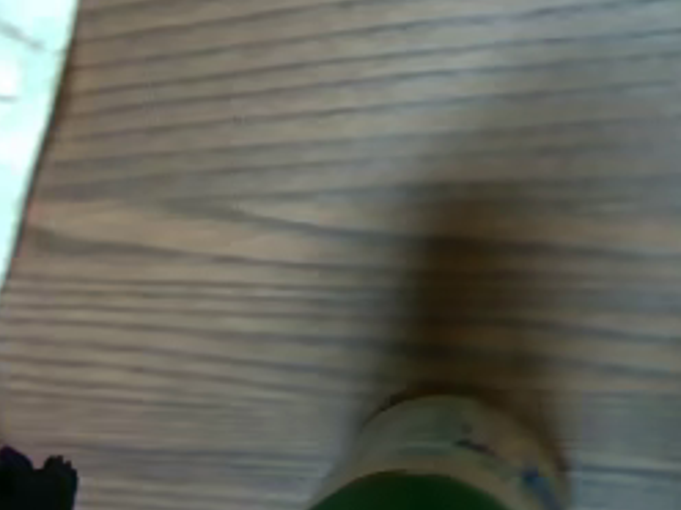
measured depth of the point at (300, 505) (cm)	27.1
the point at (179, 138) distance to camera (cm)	26.4
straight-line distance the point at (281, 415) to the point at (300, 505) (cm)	2.7
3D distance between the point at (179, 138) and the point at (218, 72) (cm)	2.2
